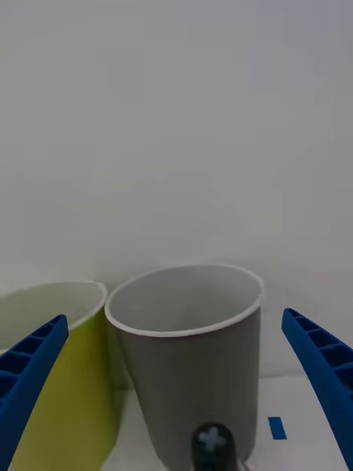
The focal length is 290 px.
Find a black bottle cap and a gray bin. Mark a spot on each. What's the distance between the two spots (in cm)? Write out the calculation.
Black bottle cap: at (213, 441), depth ≈ 19.1 cm
Gray bin: at (192, 346), depth ≈ 28.9 cm
Offset across the image ≈ 2.8 cm
Depth offset = 28.9 − 19.1 = 9.8 cm
Straight-line distance = √(offset across the image² + depth offset²) = √(2.8² + 9.8²) = 10.2 cm
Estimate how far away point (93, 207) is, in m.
0.44
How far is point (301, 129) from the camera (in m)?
0.40
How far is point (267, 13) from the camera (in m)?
0.38
